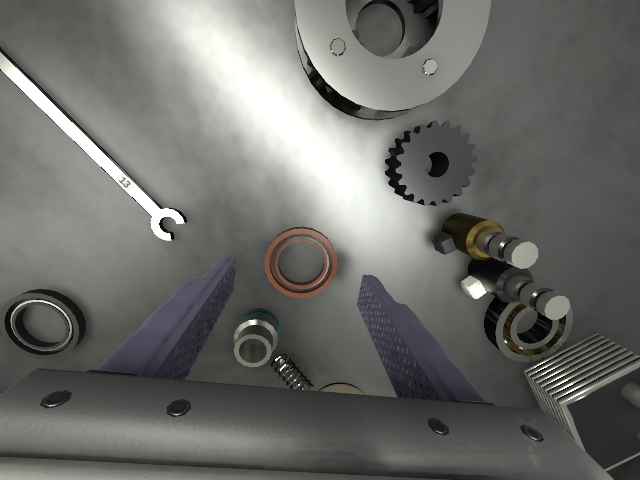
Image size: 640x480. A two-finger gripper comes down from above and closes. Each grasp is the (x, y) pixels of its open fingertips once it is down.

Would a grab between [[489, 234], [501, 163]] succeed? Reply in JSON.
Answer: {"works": false, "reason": "finger_hits_object"}

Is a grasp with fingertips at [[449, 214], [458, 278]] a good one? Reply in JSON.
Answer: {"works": false, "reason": "misses"}

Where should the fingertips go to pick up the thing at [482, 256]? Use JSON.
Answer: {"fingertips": [[480, 270], [486, 214]]}

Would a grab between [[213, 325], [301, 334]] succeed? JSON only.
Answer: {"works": true}

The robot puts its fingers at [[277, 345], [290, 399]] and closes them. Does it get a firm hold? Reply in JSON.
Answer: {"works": false, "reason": "finger_hits_object"}

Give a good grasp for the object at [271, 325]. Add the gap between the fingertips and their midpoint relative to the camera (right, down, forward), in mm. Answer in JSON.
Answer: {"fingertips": [[225, 322], [290, 335]], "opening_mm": 57, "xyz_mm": [-53, 76, 250]}

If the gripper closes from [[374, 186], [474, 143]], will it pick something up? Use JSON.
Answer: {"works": true}

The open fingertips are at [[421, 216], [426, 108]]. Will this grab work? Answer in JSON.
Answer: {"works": false, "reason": "blocked"}

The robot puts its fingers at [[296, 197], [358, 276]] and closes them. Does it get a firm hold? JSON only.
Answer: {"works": false, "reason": "slips"}

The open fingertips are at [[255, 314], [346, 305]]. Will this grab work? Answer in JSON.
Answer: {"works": false, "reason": "misses"}

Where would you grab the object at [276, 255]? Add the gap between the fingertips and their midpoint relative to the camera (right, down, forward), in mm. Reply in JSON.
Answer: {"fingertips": [[252, 262], [347, 260]], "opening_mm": 80, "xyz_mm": [-16, 18, 246]}

